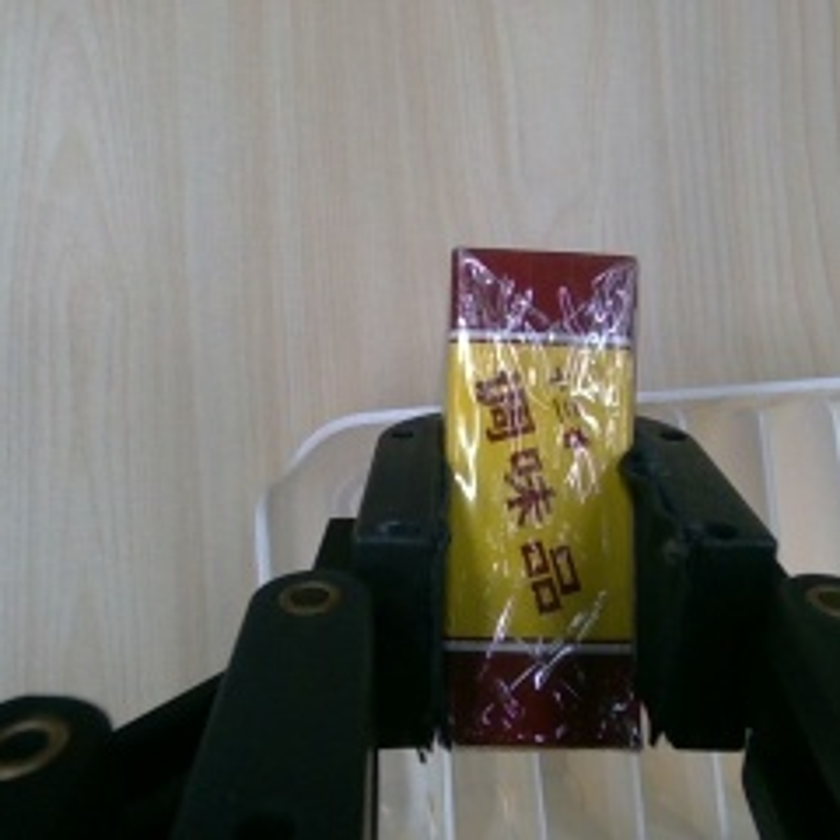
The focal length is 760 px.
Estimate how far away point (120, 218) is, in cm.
26.1
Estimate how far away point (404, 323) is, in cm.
27.4
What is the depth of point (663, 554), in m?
0.08
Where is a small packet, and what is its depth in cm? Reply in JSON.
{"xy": [540, 397], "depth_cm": 9.2}
